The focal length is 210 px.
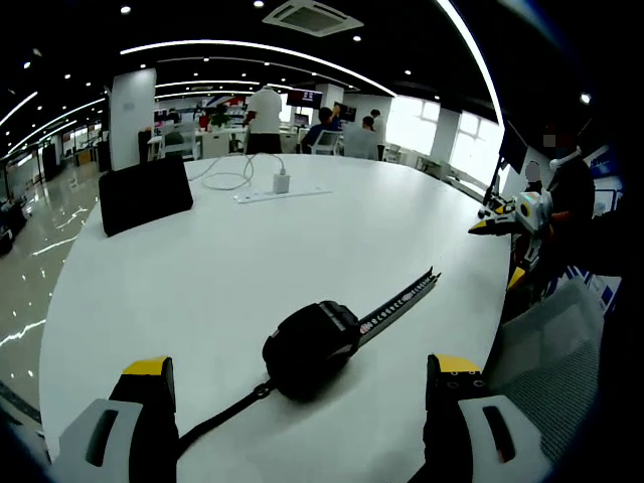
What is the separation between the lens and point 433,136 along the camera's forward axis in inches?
161.57

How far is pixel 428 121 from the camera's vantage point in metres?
4.053

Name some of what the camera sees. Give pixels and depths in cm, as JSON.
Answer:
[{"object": "tape measure case", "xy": [310, 347], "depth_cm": 14.3}, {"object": "strap", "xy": [222, 417], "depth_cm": 14.2}]

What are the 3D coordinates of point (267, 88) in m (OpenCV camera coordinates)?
(-0.593, -2.303, 2.239)

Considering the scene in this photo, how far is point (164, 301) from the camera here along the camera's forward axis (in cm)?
23.3

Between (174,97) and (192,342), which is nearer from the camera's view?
(192,342)

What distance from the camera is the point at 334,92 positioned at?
4951 millimetres

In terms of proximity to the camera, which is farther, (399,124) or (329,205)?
(399,124)

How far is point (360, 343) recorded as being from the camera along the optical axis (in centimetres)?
22.9

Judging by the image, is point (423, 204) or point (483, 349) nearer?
point (483, 349)

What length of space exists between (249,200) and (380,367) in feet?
1.519

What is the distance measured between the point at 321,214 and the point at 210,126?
3412 millimetres

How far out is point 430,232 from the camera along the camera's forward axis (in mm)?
531

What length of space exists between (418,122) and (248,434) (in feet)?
20.377

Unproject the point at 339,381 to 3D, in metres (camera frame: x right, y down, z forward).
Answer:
(0.030, 0.131, 0.193)

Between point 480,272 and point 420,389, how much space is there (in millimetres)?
393

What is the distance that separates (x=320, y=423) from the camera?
0.506 feet

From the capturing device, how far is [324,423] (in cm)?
15.5
